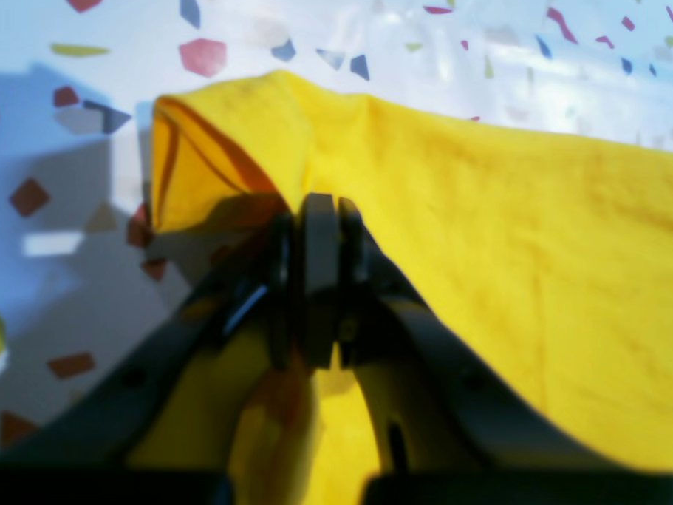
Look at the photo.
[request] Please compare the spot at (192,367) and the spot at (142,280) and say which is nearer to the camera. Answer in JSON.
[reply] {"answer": "spot at (192,367)"}
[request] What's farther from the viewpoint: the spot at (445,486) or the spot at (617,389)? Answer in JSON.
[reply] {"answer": "spot at (617,389)"}
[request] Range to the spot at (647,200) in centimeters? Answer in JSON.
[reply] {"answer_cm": 19.0}
